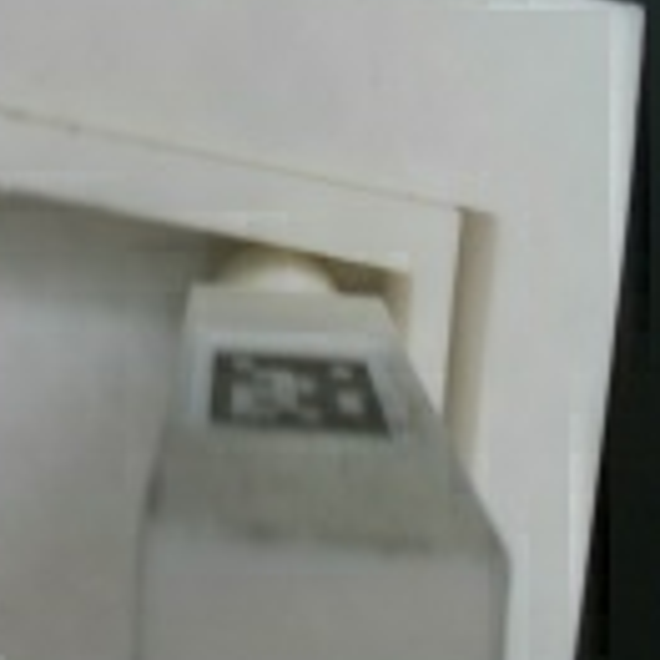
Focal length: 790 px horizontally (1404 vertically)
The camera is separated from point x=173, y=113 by 0.124 metres.
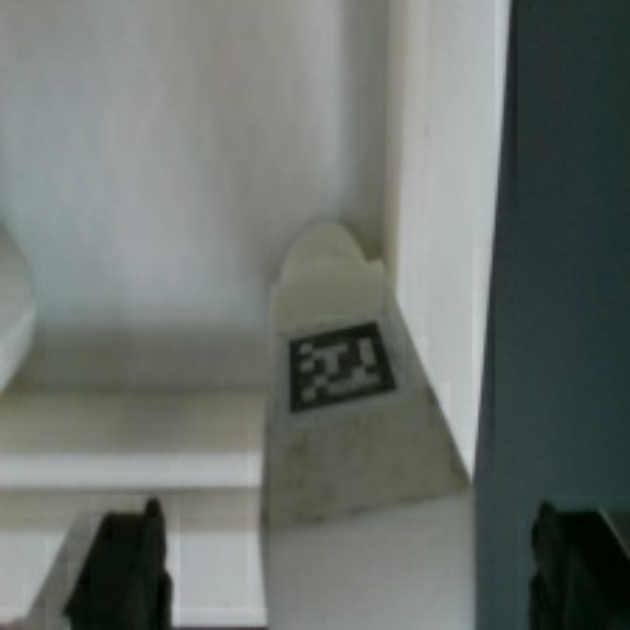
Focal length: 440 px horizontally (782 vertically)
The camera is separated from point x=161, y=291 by 0.153 metres.
